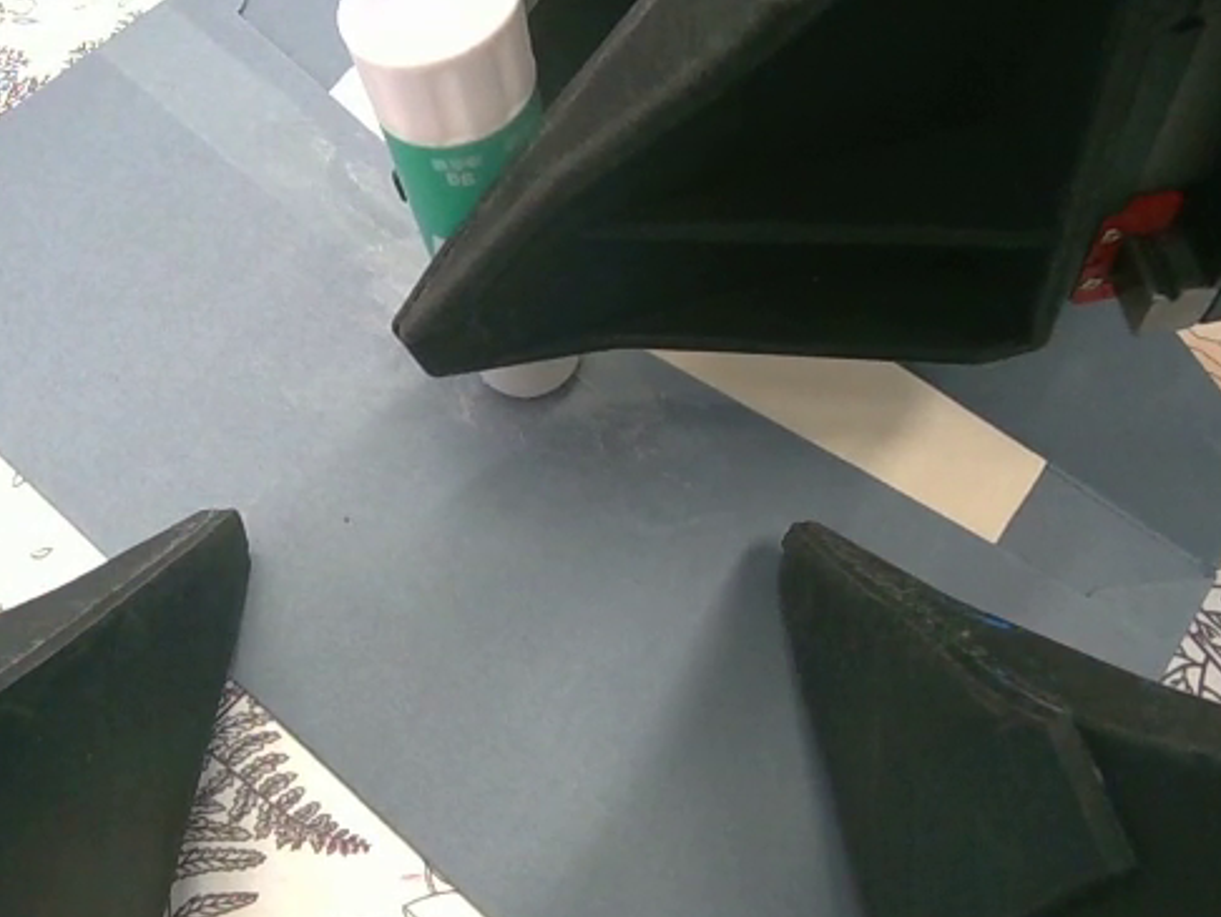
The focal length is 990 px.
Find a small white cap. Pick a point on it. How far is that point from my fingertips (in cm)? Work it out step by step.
Where the fingertips would meet: at (511, 540), depth ≈ 14.9 cm
Small white cap: at (430, 16), depth ≈ 10.2 cm
Ahead = object depth − fingertip depth = 10.2 − 14.9 = -4.7 cm
Right of the fingertips ≈ -0.8 cm
Down from the fingertips ≈ -6.0 cm
Total distance = √(ahead² + right² + down²) = √((-4.7)² + (-0.8)² + (-6.0)²) = 7.7 cm
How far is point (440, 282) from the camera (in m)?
0.124
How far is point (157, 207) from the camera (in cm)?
18.1
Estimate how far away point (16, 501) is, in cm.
15.7
